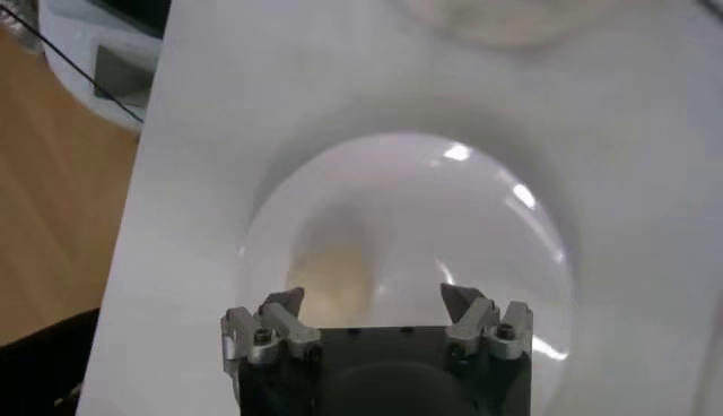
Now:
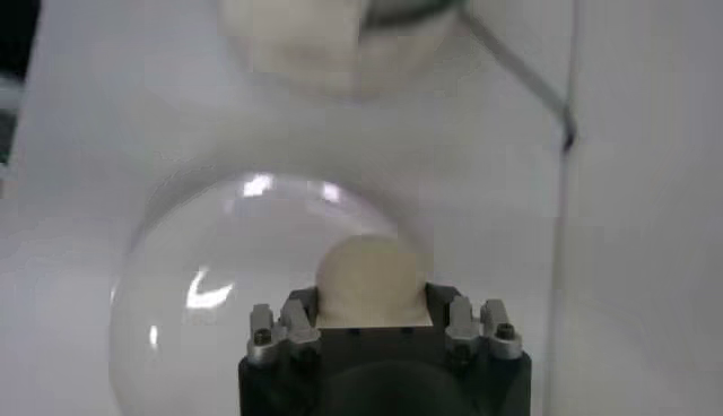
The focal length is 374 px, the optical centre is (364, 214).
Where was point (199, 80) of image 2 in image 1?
[339, 29]
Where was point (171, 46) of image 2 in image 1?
out of view
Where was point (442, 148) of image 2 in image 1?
[602, 128]
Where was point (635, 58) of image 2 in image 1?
out of view
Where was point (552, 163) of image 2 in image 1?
out of view
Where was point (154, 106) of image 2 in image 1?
[290, 55]
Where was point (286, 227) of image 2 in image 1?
[418, 199]
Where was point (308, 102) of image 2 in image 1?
[455, 62]
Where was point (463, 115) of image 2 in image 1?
[633, 91]
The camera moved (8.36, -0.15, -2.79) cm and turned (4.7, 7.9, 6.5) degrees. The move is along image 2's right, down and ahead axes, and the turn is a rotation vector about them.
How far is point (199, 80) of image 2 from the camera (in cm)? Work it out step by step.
Match in image 1: (339, 29)
Lens distortion: small
Corrected for the turn = (339, 29) rotated by (-4.7, -7.9, -6.5) degrees = (269, 69)
Parallax in x = 269 - 199 = 70 px
Pixels from centre = 269 - 364 = -95 px
Depth = (focal length × move right - pixels from centre × move ahead) / parallax = (374 × 8.36 - (-95) × (-2.79)) / 70 = (3126.64 - 265.05) / 70 = 2861.59 / 70 = 40.9 cm
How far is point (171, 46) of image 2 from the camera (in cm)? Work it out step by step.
Match in image 1: out of view, so can't triangulate
Depth ≈ 40.1 cm
